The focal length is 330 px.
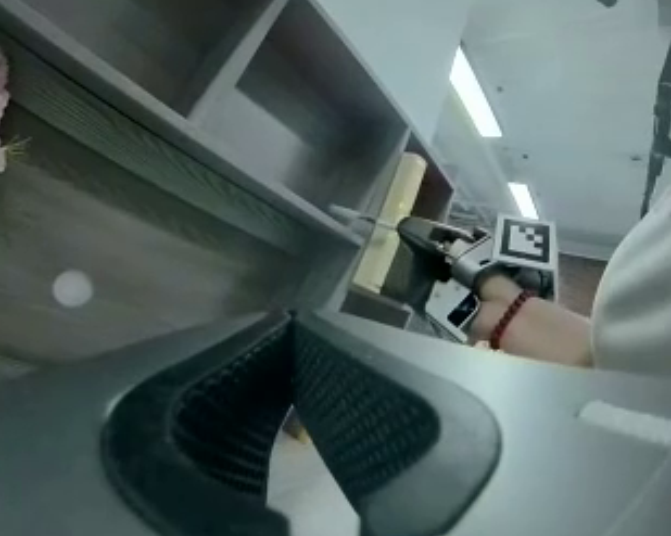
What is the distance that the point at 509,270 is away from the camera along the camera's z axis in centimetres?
34.2

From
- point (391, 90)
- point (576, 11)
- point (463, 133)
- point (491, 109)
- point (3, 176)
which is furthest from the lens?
point (463, 133)

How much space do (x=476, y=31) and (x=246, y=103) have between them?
2323mm

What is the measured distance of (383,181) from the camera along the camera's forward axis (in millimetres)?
514

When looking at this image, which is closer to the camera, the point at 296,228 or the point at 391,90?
the point at 296,228

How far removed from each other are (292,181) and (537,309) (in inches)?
15.62

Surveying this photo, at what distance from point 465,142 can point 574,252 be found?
254.2cm

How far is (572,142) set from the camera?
267.2cm

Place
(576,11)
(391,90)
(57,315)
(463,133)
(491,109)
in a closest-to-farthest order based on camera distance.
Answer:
(57,315) → (391,90) → (576,11) → (491,109) → (463,133)

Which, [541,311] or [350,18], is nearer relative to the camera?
[541,311]

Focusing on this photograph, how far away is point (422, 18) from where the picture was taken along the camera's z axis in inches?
27.08

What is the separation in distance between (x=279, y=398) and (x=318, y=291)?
41.5 cm

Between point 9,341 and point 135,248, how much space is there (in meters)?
0.201

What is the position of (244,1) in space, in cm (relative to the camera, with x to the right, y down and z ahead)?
(-11.1, -33.3, 30.9)

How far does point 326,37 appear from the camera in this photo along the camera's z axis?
1.143 feet

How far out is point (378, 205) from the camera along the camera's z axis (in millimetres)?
512

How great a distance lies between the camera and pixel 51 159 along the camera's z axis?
267 mm

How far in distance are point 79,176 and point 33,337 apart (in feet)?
0.705

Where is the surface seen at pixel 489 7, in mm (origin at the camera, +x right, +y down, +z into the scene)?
(1098, -1594, 1615)

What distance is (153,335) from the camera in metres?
0.449

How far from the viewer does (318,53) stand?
1.267 ft

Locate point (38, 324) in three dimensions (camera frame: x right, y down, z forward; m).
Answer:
(-0.354, 0.099, 0.325)
